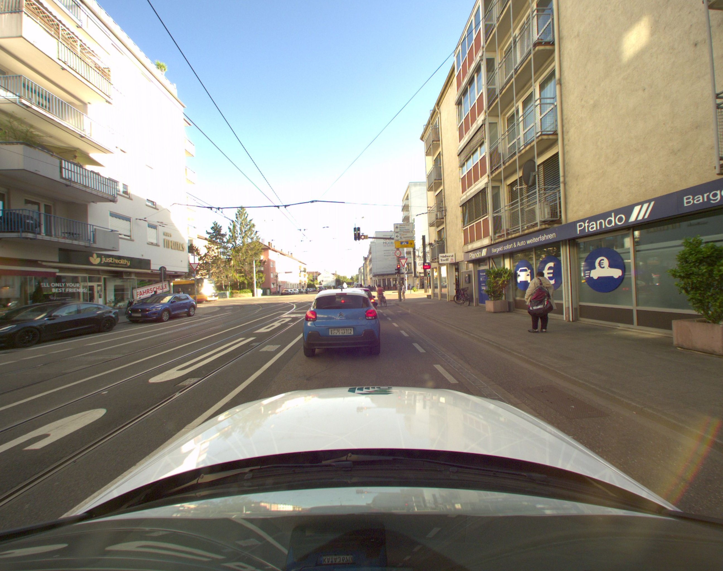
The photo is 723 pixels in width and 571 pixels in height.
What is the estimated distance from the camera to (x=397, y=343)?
7.16 metres

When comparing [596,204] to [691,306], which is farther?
[596,204]

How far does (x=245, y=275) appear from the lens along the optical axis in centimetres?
6005

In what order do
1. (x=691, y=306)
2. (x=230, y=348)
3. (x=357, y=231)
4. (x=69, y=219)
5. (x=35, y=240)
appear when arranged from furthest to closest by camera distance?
(x=357, y=231)
(x=69, y=219)
(x=35, y=240)
(x=230, y=348)
(x=691, y=306)

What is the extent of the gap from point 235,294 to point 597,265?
61.3 metres

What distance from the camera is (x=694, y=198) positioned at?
4.81 m

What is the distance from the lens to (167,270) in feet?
70.8

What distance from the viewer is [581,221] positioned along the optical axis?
23.6 feet

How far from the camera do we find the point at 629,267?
21.2 feet

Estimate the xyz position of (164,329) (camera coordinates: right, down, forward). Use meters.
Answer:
(-8.71, 1.94, 11.66)

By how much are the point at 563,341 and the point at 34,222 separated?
847 inches

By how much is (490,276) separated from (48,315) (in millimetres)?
18153

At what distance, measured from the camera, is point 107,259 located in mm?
16323

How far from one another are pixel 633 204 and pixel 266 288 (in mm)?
68945

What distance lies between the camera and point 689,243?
15.3ft

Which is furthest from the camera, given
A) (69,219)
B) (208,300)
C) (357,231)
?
(208,300)

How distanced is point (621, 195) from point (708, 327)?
3.64 meters

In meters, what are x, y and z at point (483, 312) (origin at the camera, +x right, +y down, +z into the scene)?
(4.93, 1.21, 11.43)

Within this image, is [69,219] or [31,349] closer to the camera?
[31,349]

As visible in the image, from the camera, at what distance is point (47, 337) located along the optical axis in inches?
381

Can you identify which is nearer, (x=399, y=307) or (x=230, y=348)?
(x=230, y=348)

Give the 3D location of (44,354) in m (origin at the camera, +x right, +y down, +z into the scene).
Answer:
(-9.02, 1.95, 7.57)

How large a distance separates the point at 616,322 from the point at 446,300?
482 inches
